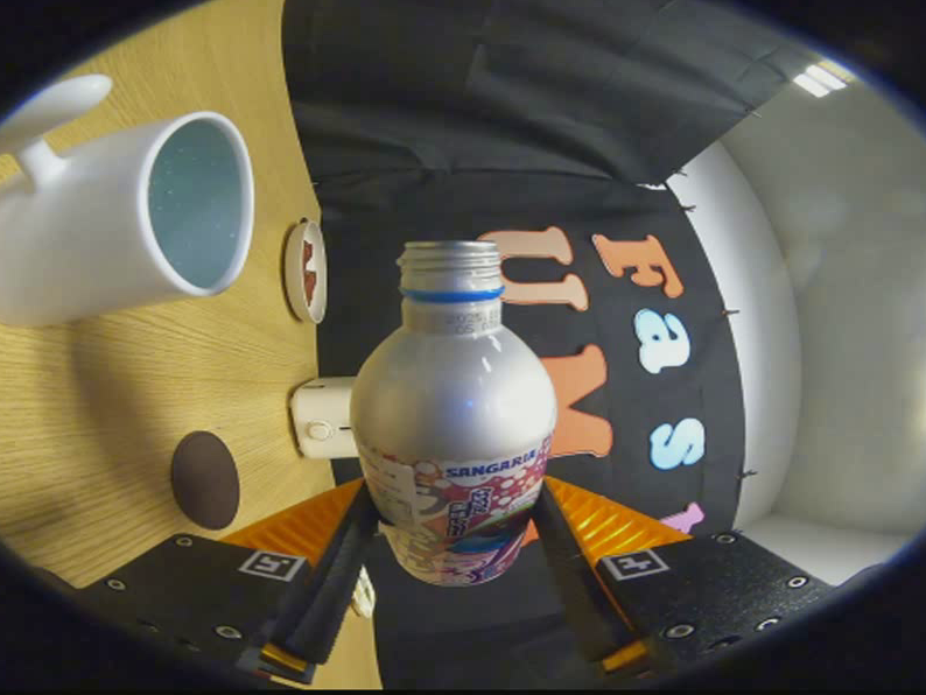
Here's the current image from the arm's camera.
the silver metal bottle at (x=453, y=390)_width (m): 0.061
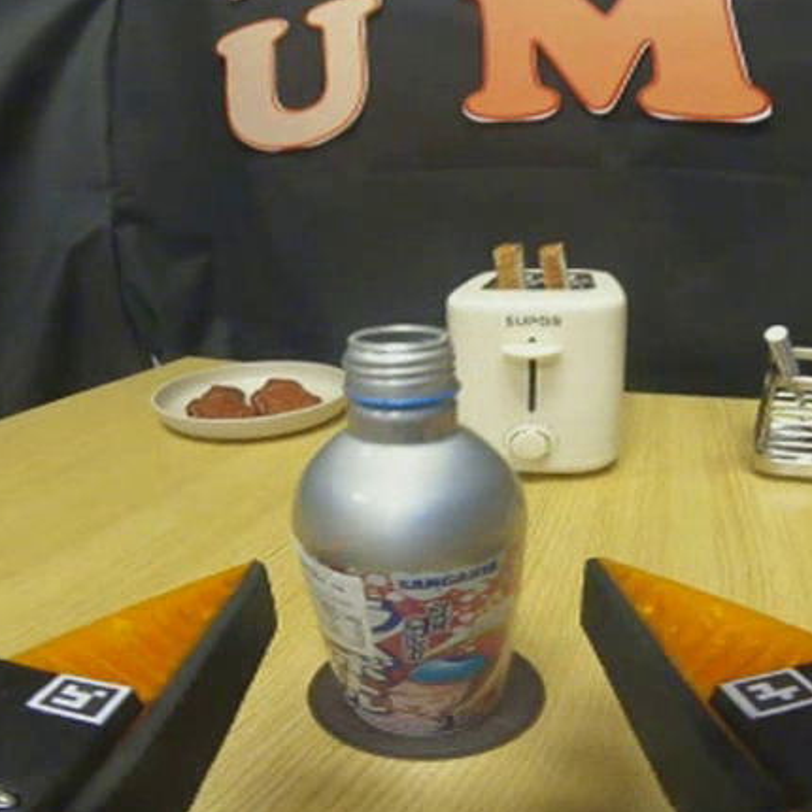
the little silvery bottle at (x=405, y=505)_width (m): 0.066
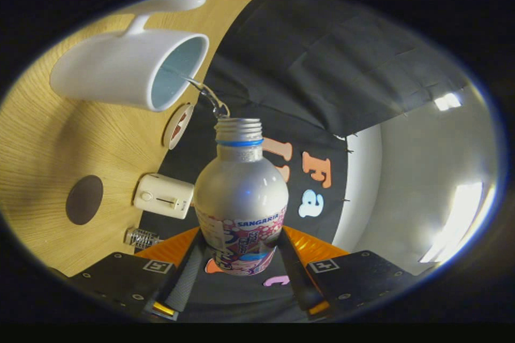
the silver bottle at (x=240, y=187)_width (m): 0.060
